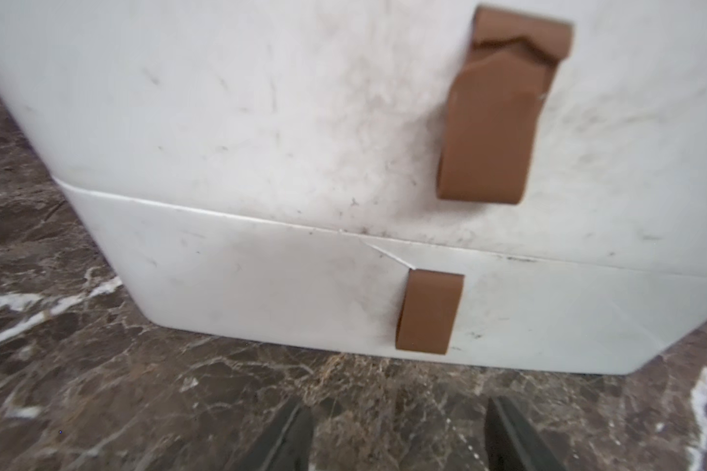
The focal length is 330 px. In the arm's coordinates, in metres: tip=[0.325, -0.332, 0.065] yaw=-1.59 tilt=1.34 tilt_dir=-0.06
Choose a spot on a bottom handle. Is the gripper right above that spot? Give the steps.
Bottom handle: pixel (430, 313)
Where the gripper would land: (381, 466)
Gap right in the picture ≈ 0.011 m
Gap up in the picture ≈ 0.033 m
Picture right, in the arm's axes = (cos(yaw), sin(yaw)) = (cos(-1.59), sin(-1.59)) = (-0.019, -1.000)
Picture up, in the arm's axes = (-sin(yaw), cos(yaw)) = (1.000, -0.019)
Move = gap right × picture right + gap up × picture up = 0.011 × (-0.019, -1.000) + 0.033 × (1.000, -0.019) = (0.033, -0.012) m
Goal = tip + move = (0.325, -0.332) + (0.033, -0.012) = (0.358, -0.344) m
Distance to move = √(0.033² + (-0.012)²) = 0.035 m
Lined up (within 0.02 m)? 0.035 ≥ 0.02, so no
